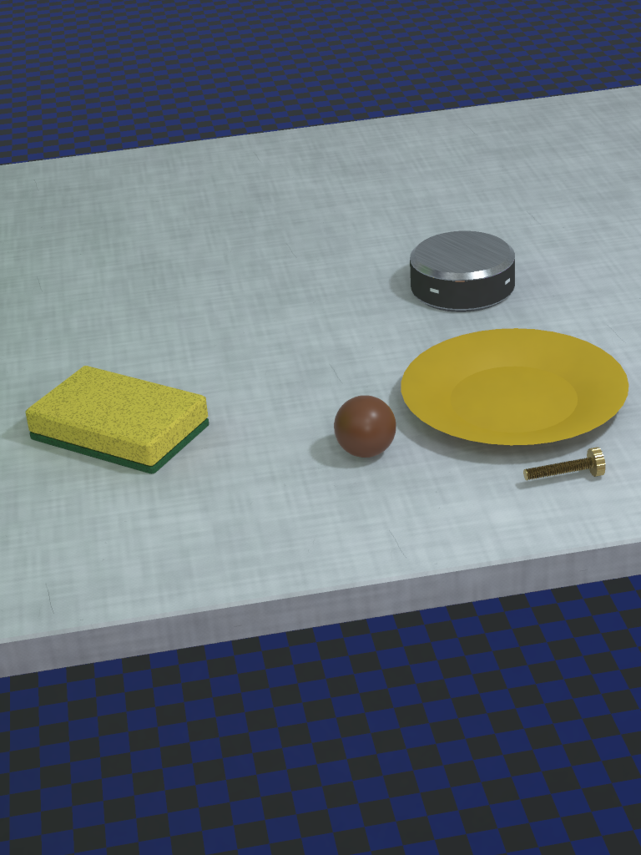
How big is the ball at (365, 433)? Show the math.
True size ~ 4.2 cm
Endpoints: (365, 395), (365, 457)
Size in the image = 457 - 395 = 62 px
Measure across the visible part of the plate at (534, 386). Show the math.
True size ~ 16.0 cm
Endpoints: (401, 386), (628, 386)
Size in the image = 628 - 401 = 227 px
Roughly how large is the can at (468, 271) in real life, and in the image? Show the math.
True size ~ 8.3 cm
Endpoints: (410, 271), (514, 271)
Size in the image = 514 - 410 = 104 px
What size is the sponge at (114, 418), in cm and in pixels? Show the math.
True size ~ 11.6 cm
Endpoints: (39, 399), (193, 438)
Size in the image = sqrt((193 - 39)**2 + (438 - 399)**2) = 159 px
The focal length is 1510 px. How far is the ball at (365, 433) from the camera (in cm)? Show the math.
Depth = focal length * true size / size in the image = 1510 * 4.2 / 62 = 102.3 cm
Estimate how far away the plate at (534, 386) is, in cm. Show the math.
Depth = focal length * true size / size in the image = 1510 * 16.0 / 227 = 106.4 cm
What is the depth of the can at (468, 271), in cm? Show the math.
Depth = focal length * true size / size in the image = 1510 * 8.3 / 104 = 120.5 cm
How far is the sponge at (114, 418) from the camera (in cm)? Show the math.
Depth = focal length * true size / size in the image = 1510 * 11.6 / 159 = 110.2 cm
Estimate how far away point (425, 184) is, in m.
1.43
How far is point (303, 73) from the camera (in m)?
3.55
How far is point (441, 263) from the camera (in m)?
1.21
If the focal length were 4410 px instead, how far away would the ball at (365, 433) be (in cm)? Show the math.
Depth = focal length * true size / size in the image = 4410 * 4.2 / 62 = 298.7 cm
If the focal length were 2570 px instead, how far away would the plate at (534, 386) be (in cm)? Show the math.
Depth = focal length * true size / size in the image = 2570 * 16.0 / 227 = 181.1 cm
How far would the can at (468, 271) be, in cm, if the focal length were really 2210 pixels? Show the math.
Depth = focal length * true size / size in the image = 2210 * 8.3 / 104 = 176.4 cm
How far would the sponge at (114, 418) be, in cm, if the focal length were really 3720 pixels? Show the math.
Depth = focal length * true size / size in the image = 3720 * 11.6 / 159 = 271.4 cm
